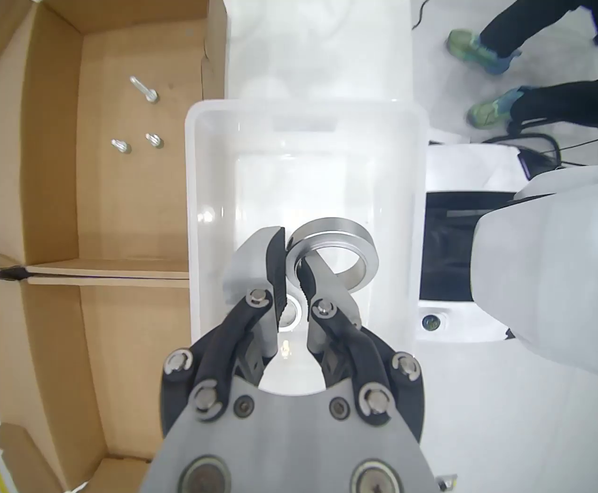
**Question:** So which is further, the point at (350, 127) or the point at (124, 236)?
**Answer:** The point at (124, 236)

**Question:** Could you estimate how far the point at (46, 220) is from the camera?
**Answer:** About 24.0cm

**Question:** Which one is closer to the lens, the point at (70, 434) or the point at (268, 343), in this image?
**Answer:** The point at (268, 343)

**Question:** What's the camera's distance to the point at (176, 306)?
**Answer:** About 28.5cm

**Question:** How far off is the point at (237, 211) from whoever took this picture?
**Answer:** About 27.7cm

